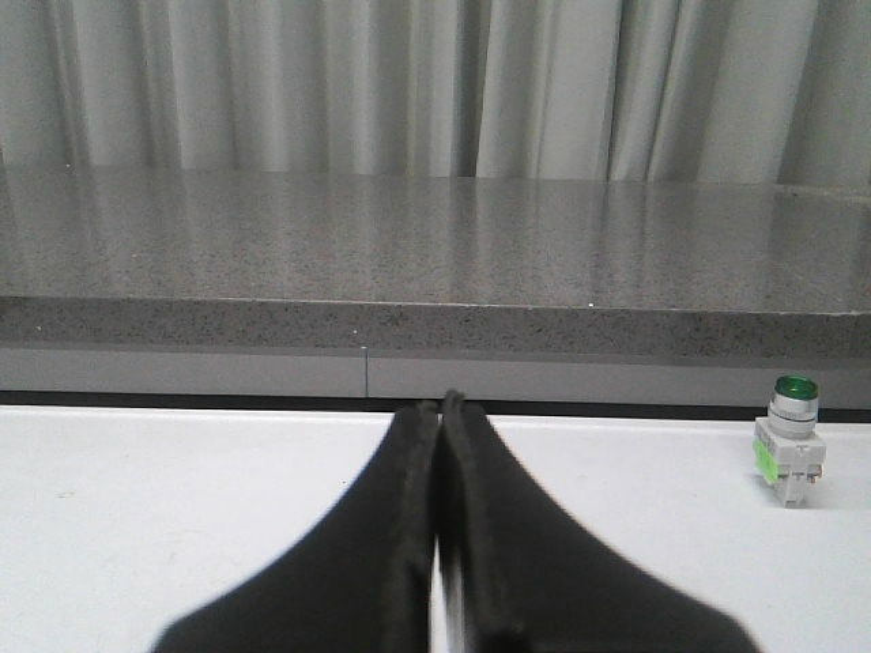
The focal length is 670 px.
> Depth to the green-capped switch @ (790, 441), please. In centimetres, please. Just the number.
42.5
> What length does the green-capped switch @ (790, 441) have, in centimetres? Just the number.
8.5
